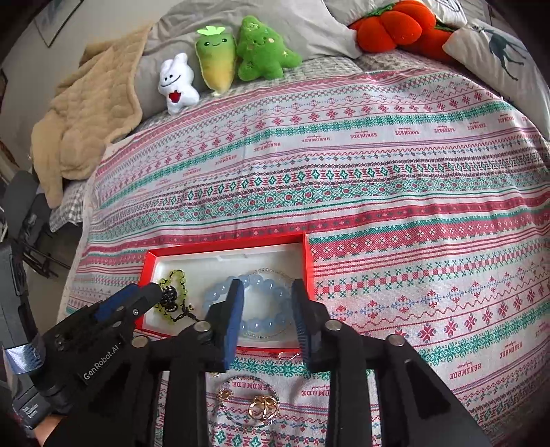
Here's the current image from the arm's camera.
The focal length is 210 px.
(1) Camera-to-spot at x=246, y=394 range in mm? Digits only.
Solution: 169
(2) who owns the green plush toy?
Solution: i can't tell who owns it from a photo.
(3) please estimate depth for the spot at x=141, y=142
Answer in mm. Digits only.
Solution: 435
(4) The spot at x=326, y=76 and the spot at x=370, y=101: which one is nearer to the camera?
Solution: spot at x=370, y=101
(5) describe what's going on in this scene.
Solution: a black robot gripper is reaching over a bed with a patterned red, green and white cover. below it there's a red-rimmed box with beaded jewelry inside, and a few more pieces of jewelry lie on the cover nearby. plush toys and pillows sit at the far end of the bed.
(6) Check which of the bedspread at x=378, y=172 and the spot at x=275, y=266 is farther from the camera.
Solution: bedspread at x=378, y=172
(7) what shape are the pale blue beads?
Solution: round, like little balls
